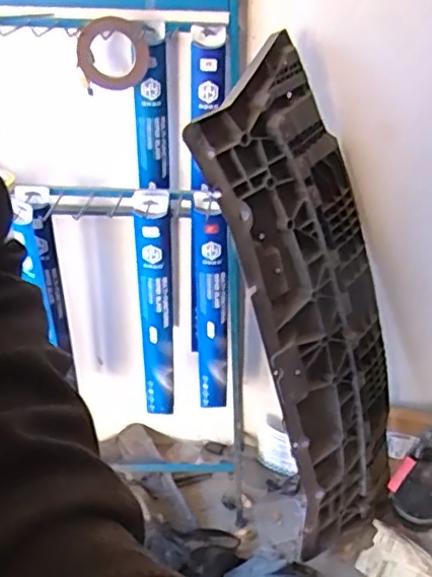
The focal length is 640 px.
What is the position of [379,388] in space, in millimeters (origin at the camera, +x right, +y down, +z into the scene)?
(387, 237, 1492)

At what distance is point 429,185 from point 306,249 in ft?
1.026

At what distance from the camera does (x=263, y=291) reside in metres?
1.187

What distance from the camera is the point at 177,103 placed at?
1.188m

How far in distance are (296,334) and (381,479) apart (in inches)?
22.36

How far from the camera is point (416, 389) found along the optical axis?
60.89 inches

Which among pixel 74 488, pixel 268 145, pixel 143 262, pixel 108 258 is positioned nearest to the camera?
pixel 74 488

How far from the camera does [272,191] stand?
112.7 centimetres

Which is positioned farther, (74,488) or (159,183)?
(159,183)

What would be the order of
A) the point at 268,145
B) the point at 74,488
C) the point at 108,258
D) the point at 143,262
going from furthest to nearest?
the point at 108,258 > the point at 143,262 > the point at 268,145 > the point at 74,488

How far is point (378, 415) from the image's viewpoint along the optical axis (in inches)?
58.79

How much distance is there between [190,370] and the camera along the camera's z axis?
1.752 meters

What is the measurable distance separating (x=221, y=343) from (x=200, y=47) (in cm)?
58.9

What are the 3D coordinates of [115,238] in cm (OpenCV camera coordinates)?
(-21.7, -10.7, 140.3)

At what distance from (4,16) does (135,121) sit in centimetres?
29.7

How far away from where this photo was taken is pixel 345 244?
128.6cm

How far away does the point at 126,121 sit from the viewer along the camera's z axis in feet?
3.946

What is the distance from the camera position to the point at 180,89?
1170 millimetres

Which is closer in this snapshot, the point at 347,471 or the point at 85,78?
the point at 85,78

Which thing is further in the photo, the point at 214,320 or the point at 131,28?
the point at 214,320

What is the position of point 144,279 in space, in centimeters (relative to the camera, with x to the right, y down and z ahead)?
(-13.8, -1.8, 125.7)

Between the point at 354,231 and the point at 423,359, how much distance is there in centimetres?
41.4

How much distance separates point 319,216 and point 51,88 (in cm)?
55.4
